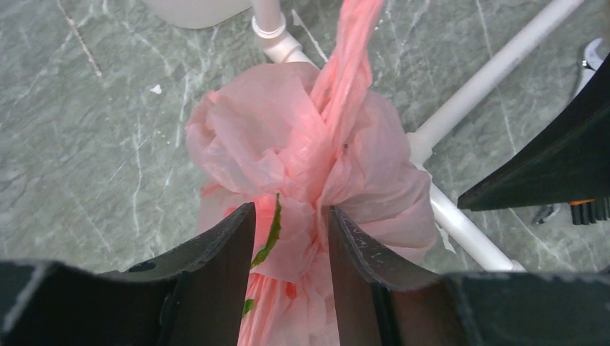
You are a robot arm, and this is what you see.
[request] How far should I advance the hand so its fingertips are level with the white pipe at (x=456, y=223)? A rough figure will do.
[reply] 3 inches
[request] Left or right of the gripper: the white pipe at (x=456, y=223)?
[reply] Right
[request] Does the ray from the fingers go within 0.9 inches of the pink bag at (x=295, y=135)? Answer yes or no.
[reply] Yes
